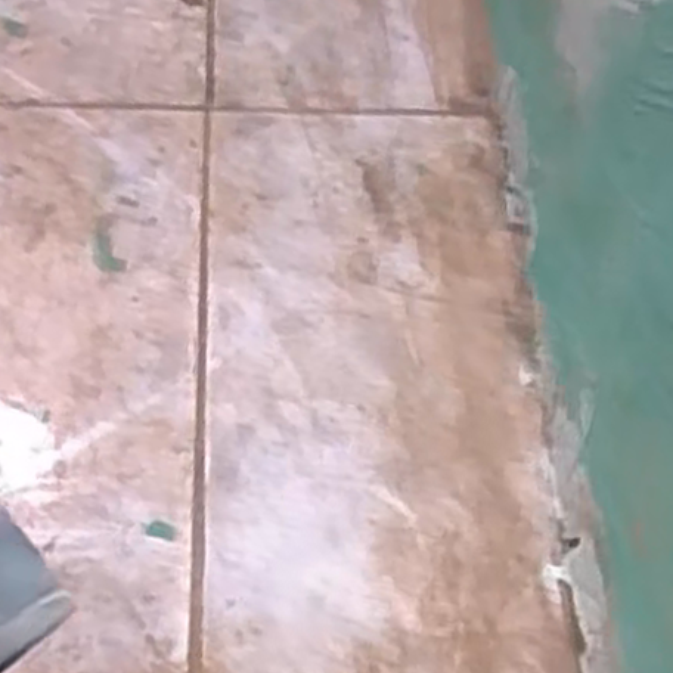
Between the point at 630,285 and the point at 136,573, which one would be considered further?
the point at 136,573

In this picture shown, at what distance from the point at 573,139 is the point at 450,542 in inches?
8.03

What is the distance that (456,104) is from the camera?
733 mm

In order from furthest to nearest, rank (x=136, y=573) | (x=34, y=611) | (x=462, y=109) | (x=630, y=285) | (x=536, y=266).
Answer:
(x=462, y=109) → (x=536, y=266) → (x=136, y=573) → (x=630, y=285) → (x=34, y=611)

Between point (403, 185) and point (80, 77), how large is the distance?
213 mm

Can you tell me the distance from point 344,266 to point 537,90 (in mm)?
141

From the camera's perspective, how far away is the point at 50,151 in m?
0.692

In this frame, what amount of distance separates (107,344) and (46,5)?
0.859 ft

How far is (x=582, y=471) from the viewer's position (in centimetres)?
57.8

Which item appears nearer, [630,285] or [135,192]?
[630,285]

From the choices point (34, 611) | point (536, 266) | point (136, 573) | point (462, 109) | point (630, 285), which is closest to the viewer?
point (34, 611)

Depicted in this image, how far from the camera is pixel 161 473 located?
23.45 inches

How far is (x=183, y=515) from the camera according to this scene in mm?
585

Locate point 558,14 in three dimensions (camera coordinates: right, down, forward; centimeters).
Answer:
(11.1, -16.3, 60.6)

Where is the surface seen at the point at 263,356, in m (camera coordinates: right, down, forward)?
(-0.039, 0.010, 0.633)

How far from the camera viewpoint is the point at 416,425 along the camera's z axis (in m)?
0.621

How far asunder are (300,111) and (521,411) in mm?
229

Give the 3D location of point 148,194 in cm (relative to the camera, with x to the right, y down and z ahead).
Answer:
(-10.9, -8.3, 68.1)

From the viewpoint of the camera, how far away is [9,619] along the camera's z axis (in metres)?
0.419

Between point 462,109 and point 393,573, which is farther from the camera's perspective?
point 462,109

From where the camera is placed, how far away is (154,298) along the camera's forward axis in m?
0.648

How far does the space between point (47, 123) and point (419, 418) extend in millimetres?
288

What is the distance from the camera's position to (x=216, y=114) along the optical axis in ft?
2.335
